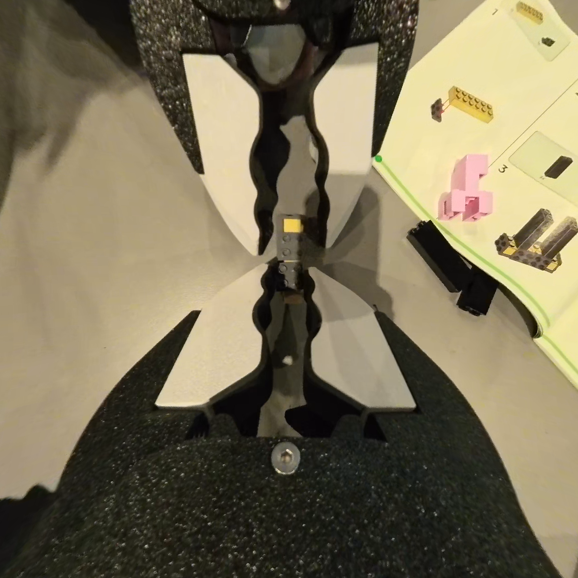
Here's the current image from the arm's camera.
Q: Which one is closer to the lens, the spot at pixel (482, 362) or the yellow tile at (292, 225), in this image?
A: The yellow tile at (292, 225).
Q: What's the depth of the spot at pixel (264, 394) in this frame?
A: 7.7 cm.
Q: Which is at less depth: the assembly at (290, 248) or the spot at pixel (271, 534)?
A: The spot at pixel (271, 534).
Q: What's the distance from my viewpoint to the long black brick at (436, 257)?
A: 15.8 cm.
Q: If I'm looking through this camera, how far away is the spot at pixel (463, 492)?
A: 4.8 cm.
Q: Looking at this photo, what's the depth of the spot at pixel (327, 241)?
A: 14.8 cm.
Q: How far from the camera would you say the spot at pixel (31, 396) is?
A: 14.7 cm.
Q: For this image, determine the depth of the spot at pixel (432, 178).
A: 16.7 cm.
